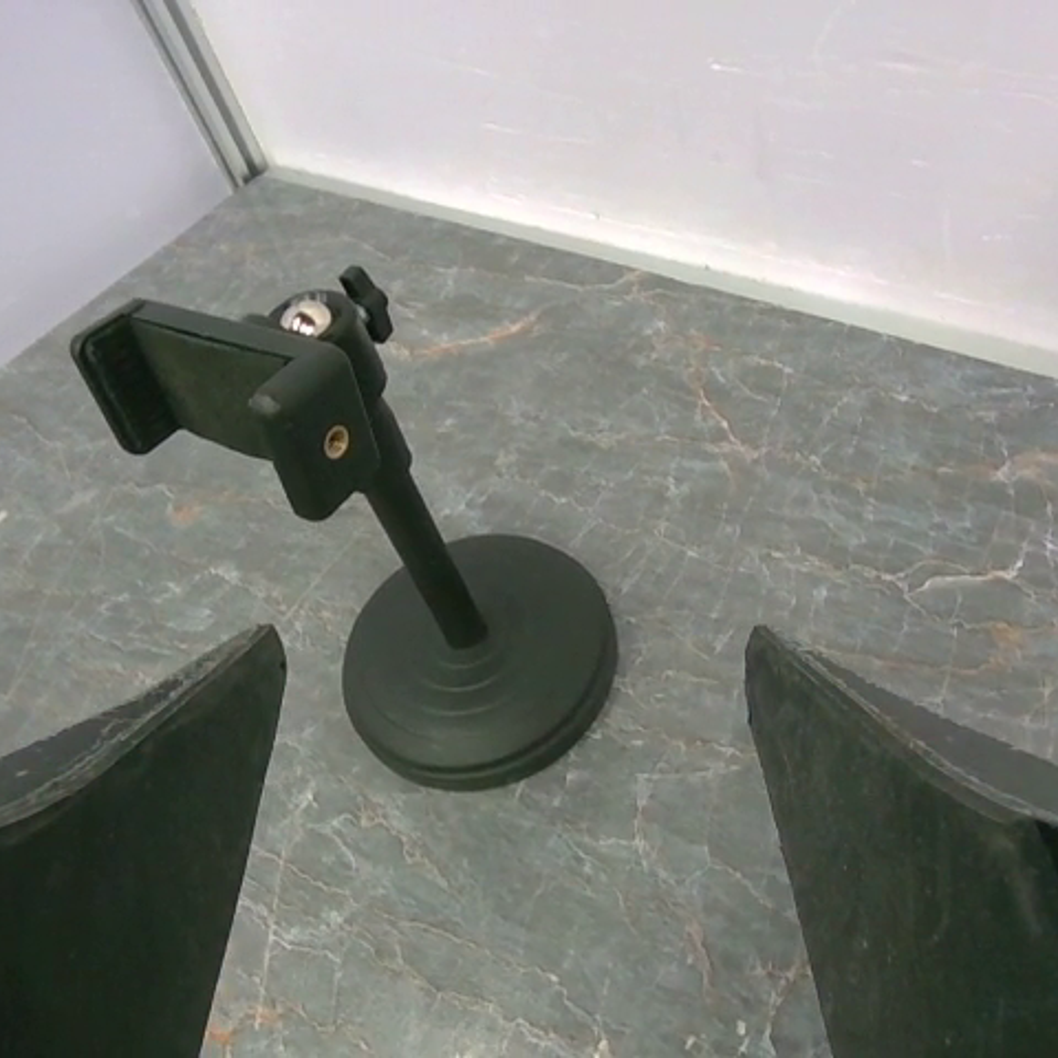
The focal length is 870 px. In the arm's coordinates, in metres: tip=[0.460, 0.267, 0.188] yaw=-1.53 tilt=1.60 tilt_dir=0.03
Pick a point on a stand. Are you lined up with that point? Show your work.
Stand: pixel (481, 651)
Where the gripper would land if it went straight down: (628, 946)
Gap right in the picture ≈ -0.045 m
Gap up in the picture ≈ 0.105 m
Picture right, in the arm's axes = (cos(yaw), sin(yaw)) = (cos(-1.53), sin(-1.53)) = (0.041, -0.999)
Picture up, in the arm's axes = (-sin(yaw), cos(yaw)) = (0.999, 0.041)
Move = gap right × picture right + gap up × picture up = -0.045 × (0.041, -0.999) + 0.105 × (0.999, 0.041) = (0.103, 0.049) m
New position = tip + move = (0.460, 0.267) + (0.103, 0.049) = (0.563, 0.316) m
Distance to move = √(0.103² + 0.049²) = 0.114 m
Lined up (within 0.02 m)? 0.114 ≥ 0.02, so no
